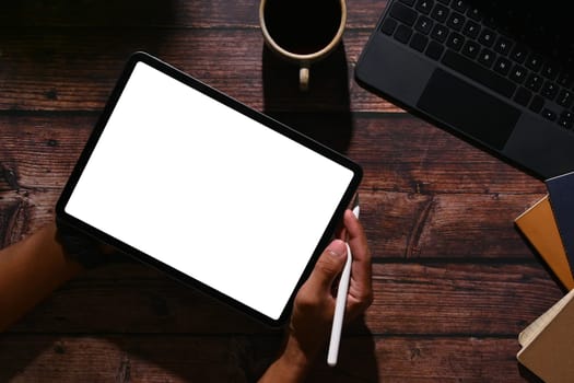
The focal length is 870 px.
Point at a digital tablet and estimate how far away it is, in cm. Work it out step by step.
Location: (208, 188)
Edge pixels: (92, 134), (324, 247)
Span in pixels = sqrt((324 - 92)**2 + (247 - 134)**2) = 258 px
True span ~ 25.1 cm
Depth = focal length * true span / span in pixels = 870 * 25.1 / 258 = 84.6 cm
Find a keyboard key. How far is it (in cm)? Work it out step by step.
Location: (479, 73)
Edge pixels: (444, 55), (513, 92)
Span in pixels = sqrt((513 - 444)**2 + (92 - 55)**2) = 78 px
True span ~ 7.9 cm
Depth = focal length * true span / span in pixels = 870 * 7.9 / 78 = 88.1 cm
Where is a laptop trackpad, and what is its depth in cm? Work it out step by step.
Location: (468, 109)
Edge pixels: (425, 88), (511, 131)
Span in pixels = sqrt((511 - 425)**2 + (131 - 88)**2) = 96 px
True span ~ 9.7 cm
Depth = focal length * true span / span in pixels = 870 * 9.7 / 96 = 87.9 cm
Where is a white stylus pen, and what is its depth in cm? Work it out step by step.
Location: (340, 304)
Edge pixels: (331, 366), (358, 201)
Span in pixels = sqrt((358 - 331)**2 + (366 - 201)**2) = 167 px
True span ~ 15.9 cm
Depth = focal length * true span / span in pixels = 870 * 15.9 / 167 = 82.8 cm
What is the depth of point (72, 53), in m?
0.921
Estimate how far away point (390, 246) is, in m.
0.924
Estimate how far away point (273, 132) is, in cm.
84.6
